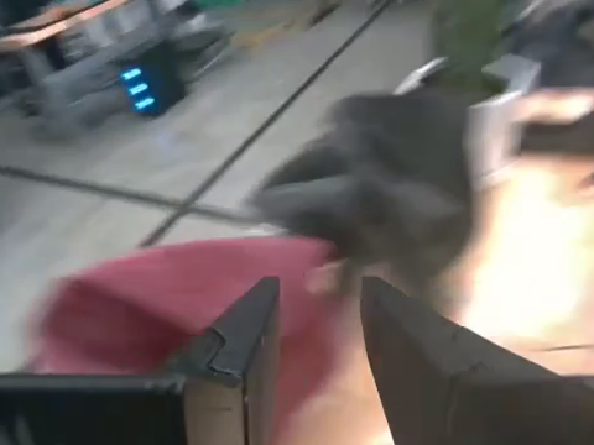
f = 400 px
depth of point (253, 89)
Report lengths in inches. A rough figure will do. 127 inches from the camera.
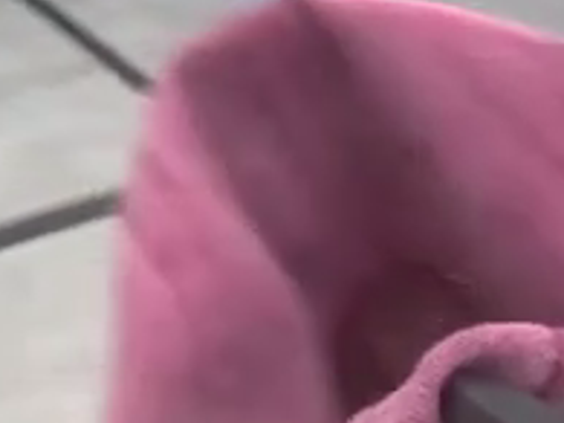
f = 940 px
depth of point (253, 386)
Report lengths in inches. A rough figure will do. 7 inches from the camera.
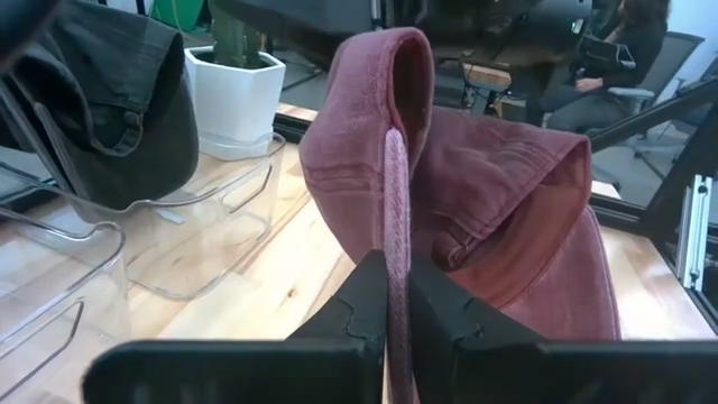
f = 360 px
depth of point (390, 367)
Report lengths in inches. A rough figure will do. 3 inches from the camera.
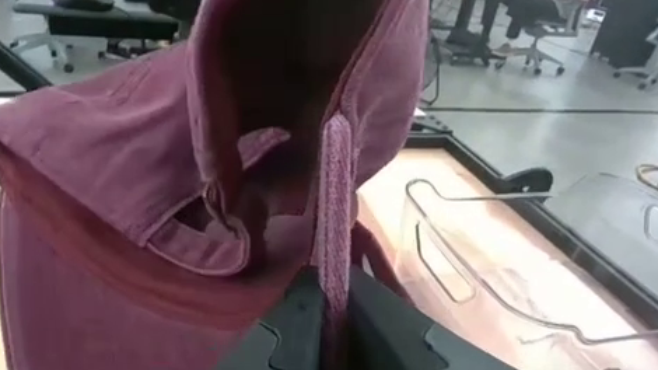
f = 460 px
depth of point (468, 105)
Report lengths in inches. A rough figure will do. 145 inches from the camera.
